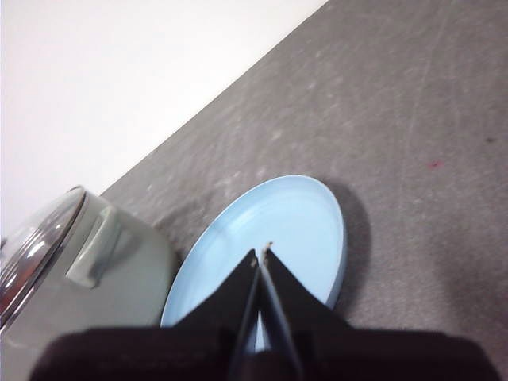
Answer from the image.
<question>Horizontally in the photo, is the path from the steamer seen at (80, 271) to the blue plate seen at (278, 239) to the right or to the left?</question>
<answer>right</answer>
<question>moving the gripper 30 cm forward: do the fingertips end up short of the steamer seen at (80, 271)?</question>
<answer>no</answer>
